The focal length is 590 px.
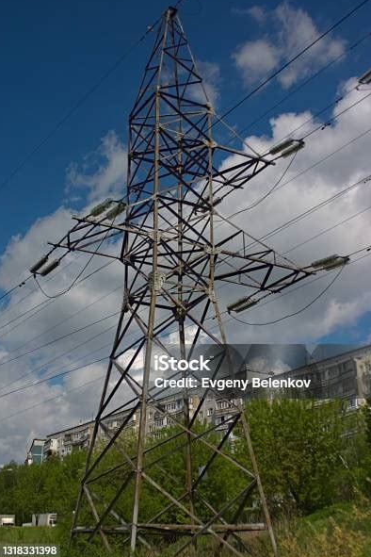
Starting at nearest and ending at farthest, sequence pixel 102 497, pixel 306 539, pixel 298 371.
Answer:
pixel 306 539, pixel 102 497, pixel 298 371

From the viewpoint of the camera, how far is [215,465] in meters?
36.0

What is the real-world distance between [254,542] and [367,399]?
83.9 ft

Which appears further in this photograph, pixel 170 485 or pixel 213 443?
pixel 213 443

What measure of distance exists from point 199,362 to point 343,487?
2840 centimetres

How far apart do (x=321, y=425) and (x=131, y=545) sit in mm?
28597

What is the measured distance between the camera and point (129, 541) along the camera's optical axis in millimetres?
12770

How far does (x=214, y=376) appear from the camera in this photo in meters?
14.6

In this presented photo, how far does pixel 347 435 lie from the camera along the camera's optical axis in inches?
1828

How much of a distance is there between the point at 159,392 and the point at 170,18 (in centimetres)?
1183

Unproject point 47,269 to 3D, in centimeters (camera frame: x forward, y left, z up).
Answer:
(1654, 385, 26)

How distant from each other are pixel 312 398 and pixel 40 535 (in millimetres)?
25032

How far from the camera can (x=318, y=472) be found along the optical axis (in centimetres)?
3667

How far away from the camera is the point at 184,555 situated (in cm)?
1314

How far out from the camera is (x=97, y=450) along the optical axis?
60.8 m

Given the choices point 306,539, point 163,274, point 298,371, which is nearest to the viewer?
point 306,539

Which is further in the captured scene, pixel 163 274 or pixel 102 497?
pixel 102 497

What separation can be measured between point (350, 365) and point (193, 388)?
18.8 metres

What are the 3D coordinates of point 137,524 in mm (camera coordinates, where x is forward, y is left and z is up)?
(12430, 995, -5143)

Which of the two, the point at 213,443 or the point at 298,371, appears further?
the point at 213,443

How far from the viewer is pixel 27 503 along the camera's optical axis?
7441 centimetres

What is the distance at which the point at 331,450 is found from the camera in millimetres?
37313

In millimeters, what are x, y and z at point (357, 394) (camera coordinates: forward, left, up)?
(35225, -10215, -6885)
